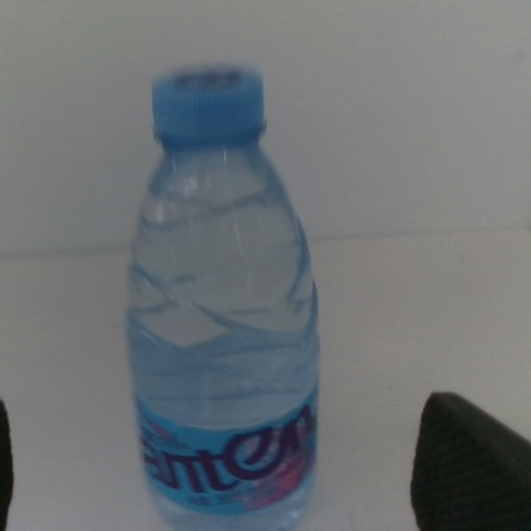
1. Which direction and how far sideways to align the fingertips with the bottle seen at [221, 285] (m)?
right: 0.006 m
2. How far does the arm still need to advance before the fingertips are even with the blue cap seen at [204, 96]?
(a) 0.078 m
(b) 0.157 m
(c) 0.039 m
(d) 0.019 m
(a) 0.078 m
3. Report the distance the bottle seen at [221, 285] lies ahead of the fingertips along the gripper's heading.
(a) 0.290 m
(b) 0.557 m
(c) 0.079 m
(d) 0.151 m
(c) 0.079 m
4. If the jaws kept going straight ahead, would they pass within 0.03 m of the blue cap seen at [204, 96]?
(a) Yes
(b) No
(b) No
